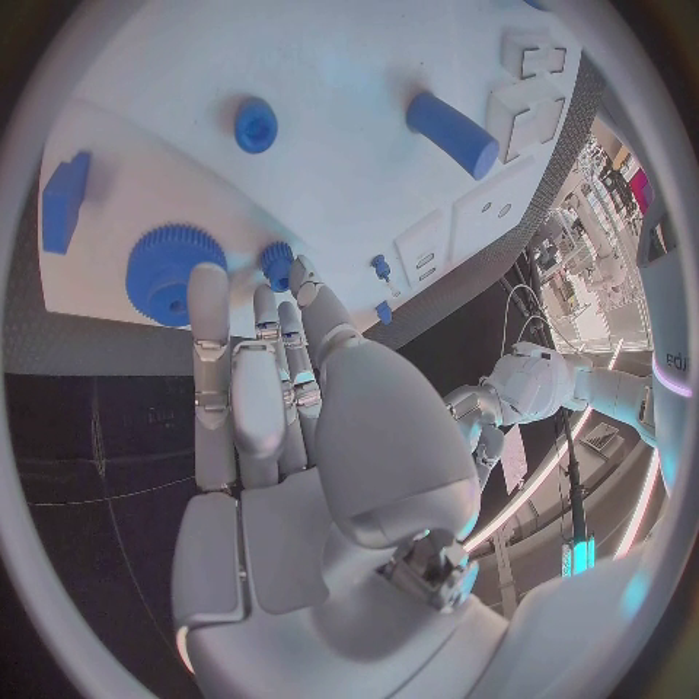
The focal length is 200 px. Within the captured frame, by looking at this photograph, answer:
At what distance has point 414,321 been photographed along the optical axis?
0.47m

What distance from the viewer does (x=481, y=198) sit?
0.14 meters

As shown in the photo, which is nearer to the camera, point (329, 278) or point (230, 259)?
point (230, 259)

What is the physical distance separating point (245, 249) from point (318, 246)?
5.1cm

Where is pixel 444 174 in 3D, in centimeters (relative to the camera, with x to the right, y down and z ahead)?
(7.6, -10.6, 11.4)

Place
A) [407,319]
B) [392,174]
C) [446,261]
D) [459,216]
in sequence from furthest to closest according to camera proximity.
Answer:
1. [407,319]
2. [446,261]
3. [459,216]
4. [392,174]

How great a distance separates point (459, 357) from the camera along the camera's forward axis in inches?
27.02

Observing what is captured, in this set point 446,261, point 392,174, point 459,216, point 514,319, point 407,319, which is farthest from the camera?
point 514,319

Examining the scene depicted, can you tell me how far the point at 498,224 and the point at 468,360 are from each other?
1.856 ft

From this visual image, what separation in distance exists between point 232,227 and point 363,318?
22.9 cm

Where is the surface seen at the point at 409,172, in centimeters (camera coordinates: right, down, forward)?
(4.3, -9.2, 10.4)

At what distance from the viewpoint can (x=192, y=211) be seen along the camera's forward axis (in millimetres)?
70

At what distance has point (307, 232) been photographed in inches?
4.60

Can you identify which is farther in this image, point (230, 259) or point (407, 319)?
point (407, 319)

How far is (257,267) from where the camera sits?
4.90 inches

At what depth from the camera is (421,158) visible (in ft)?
0.31

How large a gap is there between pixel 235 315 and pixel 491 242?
37.6 cm

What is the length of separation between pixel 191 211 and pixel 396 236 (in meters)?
0.16

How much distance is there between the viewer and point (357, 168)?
90 mm

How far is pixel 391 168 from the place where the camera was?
9.7cm

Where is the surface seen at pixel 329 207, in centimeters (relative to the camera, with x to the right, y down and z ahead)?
(-0.8, -6.8, 10.6)

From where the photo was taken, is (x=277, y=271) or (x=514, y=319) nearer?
(x=277, y=271)

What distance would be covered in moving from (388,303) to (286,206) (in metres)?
0.22
